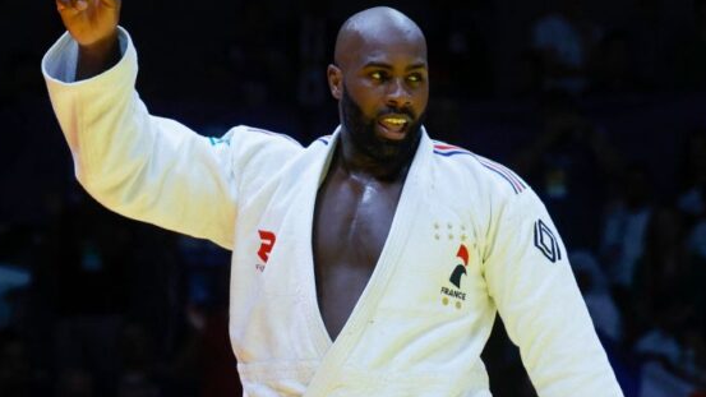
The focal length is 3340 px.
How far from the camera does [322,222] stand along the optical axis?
8250mm

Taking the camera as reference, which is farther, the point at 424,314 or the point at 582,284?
the point at 582,284

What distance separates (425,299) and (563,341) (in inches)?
14.7

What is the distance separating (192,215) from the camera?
27.6 feet

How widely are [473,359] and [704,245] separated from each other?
11.3 m

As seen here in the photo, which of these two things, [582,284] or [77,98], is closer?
[77,98]

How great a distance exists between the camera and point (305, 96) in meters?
21.2

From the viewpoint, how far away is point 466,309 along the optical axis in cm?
813

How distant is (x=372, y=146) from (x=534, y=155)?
11.0 meters

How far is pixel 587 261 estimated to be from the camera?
18.7 meters

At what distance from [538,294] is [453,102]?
11.1 meters

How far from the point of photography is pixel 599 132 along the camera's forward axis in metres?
19.4

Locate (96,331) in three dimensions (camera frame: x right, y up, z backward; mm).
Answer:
(-1506, -779, -19601)

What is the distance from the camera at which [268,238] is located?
323 inches

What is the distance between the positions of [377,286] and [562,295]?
0.54 meters

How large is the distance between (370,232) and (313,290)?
282mm

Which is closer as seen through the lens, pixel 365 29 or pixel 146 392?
pixel 365 29

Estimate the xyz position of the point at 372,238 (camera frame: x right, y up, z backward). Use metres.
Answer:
(0.05, -0.10, -8.13)

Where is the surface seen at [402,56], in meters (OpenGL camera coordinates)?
(0.12, 0.34, -8.05)

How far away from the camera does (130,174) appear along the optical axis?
809cm

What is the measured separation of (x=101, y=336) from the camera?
64.2ft
